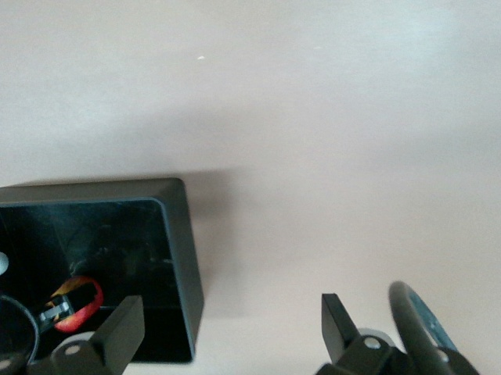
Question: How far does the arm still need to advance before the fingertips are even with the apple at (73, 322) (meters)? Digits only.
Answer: 0.241

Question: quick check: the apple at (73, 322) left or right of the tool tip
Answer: left

